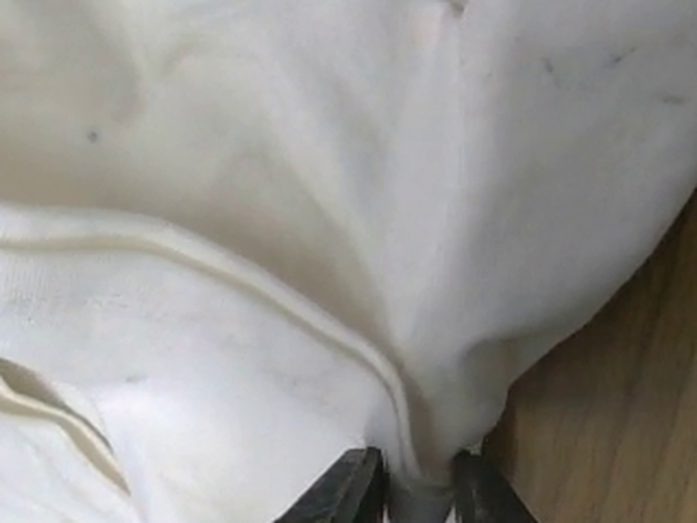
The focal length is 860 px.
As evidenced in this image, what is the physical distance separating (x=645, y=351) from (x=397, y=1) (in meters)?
0.066

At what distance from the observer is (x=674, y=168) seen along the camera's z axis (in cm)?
10.7

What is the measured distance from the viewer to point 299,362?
14.5cm

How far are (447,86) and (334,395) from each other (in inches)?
2.25

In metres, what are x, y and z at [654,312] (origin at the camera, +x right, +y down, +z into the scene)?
(0.048, 0.008, 0.130)

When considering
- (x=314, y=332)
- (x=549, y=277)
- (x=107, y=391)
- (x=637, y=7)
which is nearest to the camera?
(x=637, y=7)

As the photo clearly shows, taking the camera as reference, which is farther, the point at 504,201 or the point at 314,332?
the point at 314,332

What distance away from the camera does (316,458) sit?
0.161 metres

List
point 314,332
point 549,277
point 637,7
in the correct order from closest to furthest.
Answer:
1. point 637,7
2. point 549,277
3. point 314,332

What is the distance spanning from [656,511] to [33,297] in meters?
0.114

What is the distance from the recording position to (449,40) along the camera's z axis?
116 mm

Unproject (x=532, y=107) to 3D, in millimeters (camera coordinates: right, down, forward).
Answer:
(23, -19, 107)

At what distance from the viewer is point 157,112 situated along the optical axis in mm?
144

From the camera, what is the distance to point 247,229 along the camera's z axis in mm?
144

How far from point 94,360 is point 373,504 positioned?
59mm

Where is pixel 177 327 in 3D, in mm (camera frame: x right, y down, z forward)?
(-28, 12, 147)

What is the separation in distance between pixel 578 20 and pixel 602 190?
22 mm

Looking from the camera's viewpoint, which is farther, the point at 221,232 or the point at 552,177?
the point at 221,232

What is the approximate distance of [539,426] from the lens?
0.153 meters

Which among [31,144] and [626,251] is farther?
[31,144]

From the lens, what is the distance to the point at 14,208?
0.129 m

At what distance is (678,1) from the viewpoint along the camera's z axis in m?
0.095

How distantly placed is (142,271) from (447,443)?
5.7 centimetres
